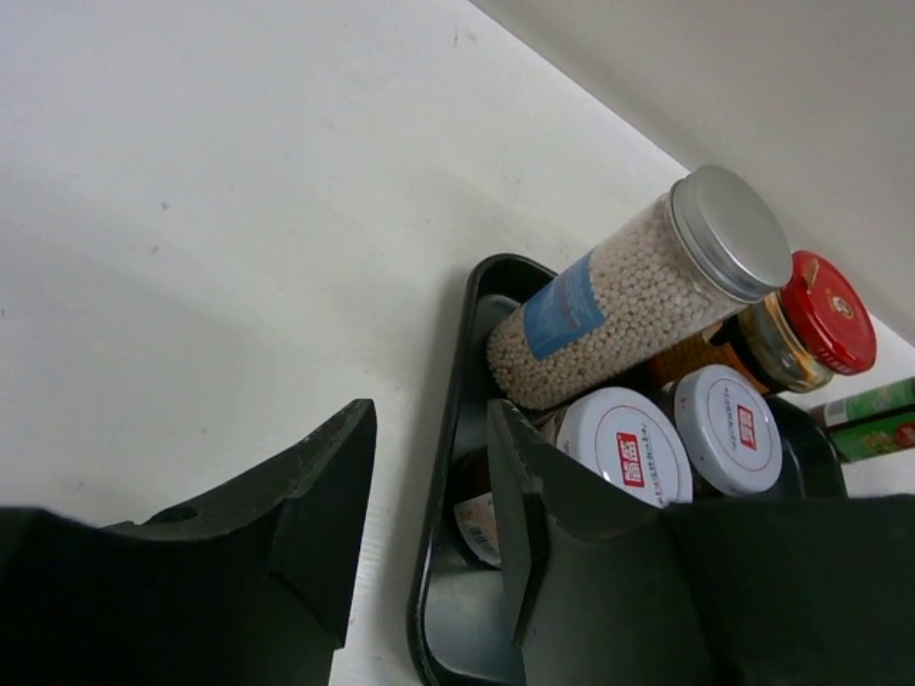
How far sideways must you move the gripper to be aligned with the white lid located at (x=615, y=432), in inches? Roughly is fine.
3in right to line up with the white lid located at (x=615, y=432).
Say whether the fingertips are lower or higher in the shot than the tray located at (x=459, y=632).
The fingertips are higher in the shot.
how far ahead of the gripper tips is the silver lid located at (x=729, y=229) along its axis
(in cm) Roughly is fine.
It's 9cm.
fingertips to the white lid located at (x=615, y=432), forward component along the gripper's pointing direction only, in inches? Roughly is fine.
That'd be 1in.
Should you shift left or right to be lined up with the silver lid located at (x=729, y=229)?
From what I can see, right.
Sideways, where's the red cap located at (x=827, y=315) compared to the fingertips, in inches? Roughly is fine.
Just about 7in right.
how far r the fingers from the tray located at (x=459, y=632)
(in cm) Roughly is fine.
About 15cm straight-line.
